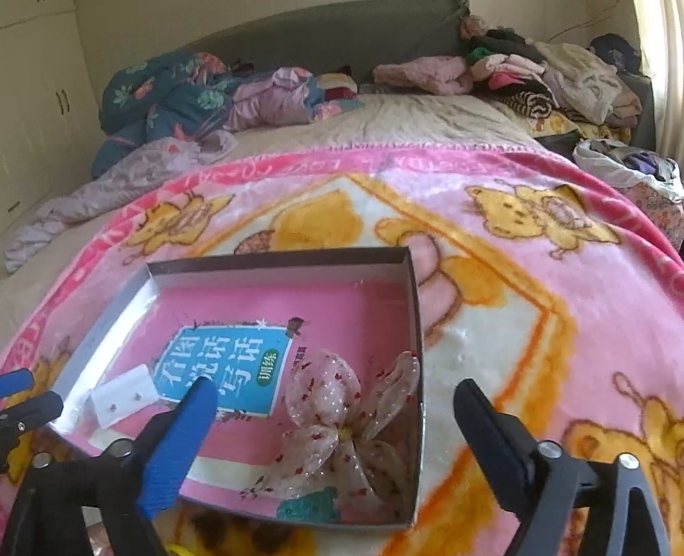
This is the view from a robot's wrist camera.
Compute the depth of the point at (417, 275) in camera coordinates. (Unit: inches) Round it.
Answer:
roughly 12 in
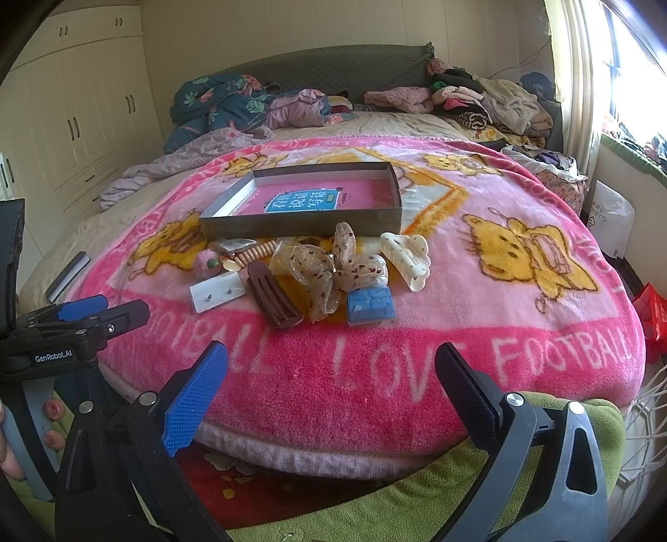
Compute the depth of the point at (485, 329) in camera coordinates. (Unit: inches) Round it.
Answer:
roughly 8 in
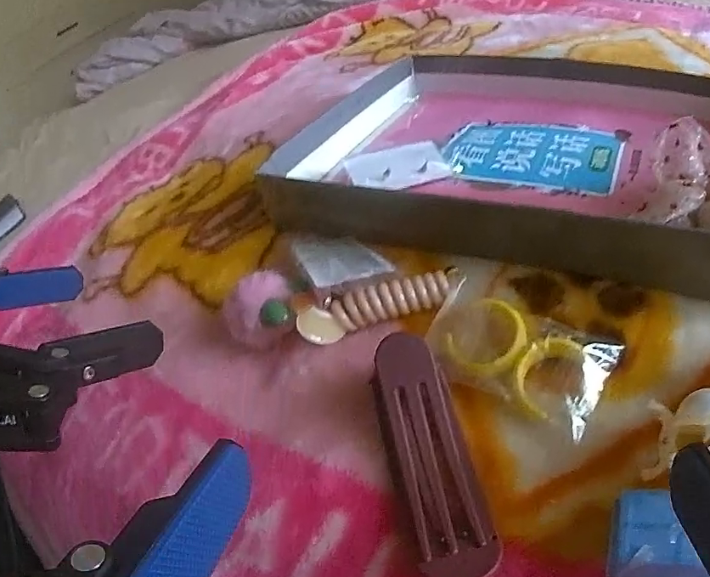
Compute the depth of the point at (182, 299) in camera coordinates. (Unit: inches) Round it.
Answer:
roughly 12 in
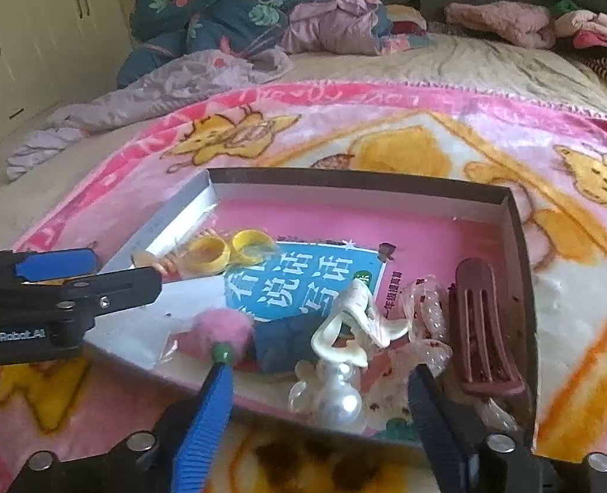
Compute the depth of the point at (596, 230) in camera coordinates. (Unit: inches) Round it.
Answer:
roughly 10 in
